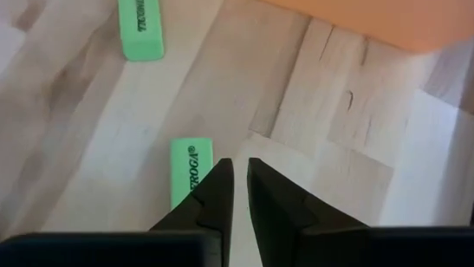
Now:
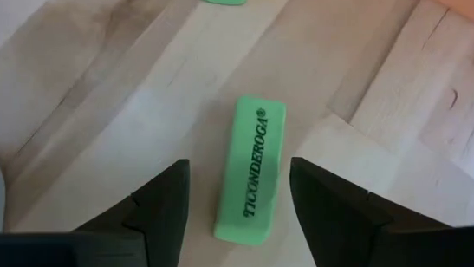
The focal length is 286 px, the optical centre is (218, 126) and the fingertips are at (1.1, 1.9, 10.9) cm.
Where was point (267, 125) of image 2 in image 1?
[198, 158]
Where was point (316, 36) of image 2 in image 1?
[230, 72]
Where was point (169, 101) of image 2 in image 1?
[115, 156]
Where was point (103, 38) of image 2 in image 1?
[48, 111]
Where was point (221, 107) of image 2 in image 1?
[158, 152]
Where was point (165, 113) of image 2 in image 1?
[114, 166]
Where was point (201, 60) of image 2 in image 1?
[135, 114]
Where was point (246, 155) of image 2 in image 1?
[185, 188]
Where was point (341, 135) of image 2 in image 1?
[264, 150]
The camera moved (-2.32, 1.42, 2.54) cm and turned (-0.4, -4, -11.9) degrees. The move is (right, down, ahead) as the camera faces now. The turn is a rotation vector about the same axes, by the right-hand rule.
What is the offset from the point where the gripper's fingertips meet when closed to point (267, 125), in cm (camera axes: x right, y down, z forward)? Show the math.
In image 1: (198, 158)
Lens distortion: small
Corrected for the turn = (198, 158) rotated by (0.4, 4, 11.9) degrees = (212, 153)
Shift in x = 212 − 267 = -55 px
Pixels from centre = 212 − 218 = -6 px
Depth = (focal length × move right − pixels from centre × move ahead) / shift = (286 × (-2.32) − (-6) × 2.54) / (-55) = (-663.52 − (-15.24)) / (-55) = -648.28 / (-55) = 11.8 cm
Right of the camera = (x − centre x) × depth / focal length = (267 − 218) × 11.8 / 286 = 2.0 cm
Down from the camera = (y − centre y) × depth / focal length = (125 − 126) × 11.8 / 286 = 0.0 cm
Offset = (right, down, depth) − fingertips = (2.0, 0.0, 11.8) − (1.1, 1.9, 10.9) = (0.9, -1.9, 0.9) cm
Is that point where the fingertips would close? no
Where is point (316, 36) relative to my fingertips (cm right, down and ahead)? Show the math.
In image 1: (230, 72)
Lens distortion: small
Corrected for the turn = (230, 72) rotated by (0.4, 4, 11.9) degrees = (261, 75)
Shift in x = 261 − 316 = -55 px
Pixels from centre = 261 − 218 = 43 px
Depth = (focal length × move right − pixels from centre × move ahead) / shift = (286 × (-2.32) − 43 × 2.54) / (-55) = (-663.52 − 109.22) / (-55) = -772.74 / (-55) = 14.0 cm
Right of the camera = (x − centre x) × depth / focal length = (316 − 218) × 14.0 / 286 = 4.8 cm
Down from the camera = (y − centre y) × depth / focal length = (36 − 126) × 14.0 / 286 = -4.4 cm
Offset = (right, down, depth) − fingertips = (4.8, -4.4, 14.0) − (1.1, 1.9, 10.9) = (3.7, -6.3, 3.1) cm
Is that point where the fingertips would close? no
